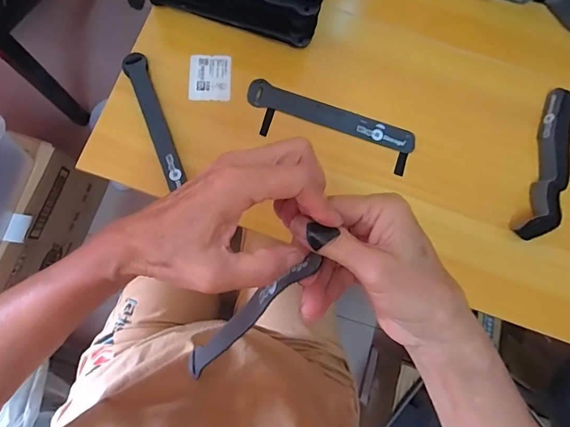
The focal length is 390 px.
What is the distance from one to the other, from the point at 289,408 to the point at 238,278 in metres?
0.171

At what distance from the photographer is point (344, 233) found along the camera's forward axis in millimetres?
235

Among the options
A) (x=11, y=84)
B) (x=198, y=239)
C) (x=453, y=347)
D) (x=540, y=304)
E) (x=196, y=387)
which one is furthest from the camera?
(x=11, y=84)

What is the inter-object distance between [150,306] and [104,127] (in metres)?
0.224

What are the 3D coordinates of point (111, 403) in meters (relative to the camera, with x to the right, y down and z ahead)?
(-0.141, 0.150, 0.328)

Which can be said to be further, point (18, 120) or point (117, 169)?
point (18, 120)

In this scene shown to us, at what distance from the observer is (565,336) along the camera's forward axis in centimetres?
48.2

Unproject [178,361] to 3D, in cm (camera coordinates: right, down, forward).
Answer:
(-10.1, 13.5, 38.0)

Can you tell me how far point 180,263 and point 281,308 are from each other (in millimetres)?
306

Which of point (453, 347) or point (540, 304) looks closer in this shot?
point (453, 347)

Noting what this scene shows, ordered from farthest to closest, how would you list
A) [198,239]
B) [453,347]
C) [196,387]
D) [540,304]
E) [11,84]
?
[11,84] → [540,304] → [196,387] → [453,347] → [198,239]

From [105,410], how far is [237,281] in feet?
0.625

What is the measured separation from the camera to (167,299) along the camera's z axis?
0.495m

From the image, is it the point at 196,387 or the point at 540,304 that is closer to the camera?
the point at 196,387

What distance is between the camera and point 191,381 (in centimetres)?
35.8

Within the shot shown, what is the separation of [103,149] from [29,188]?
283 mm

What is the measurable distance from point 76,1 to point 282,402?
1119 mm

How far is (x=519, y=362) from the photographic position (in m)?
0.936

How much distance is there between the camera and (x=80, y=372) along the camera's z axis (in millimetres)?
484

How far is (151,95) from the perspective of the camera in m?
0.424

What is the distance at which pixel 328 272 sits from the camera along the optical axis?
26.6 centimetres

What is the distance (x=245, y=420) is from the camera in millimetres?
319

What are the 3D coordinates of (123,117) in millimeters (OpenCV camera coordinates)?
(-189, -112, 434)
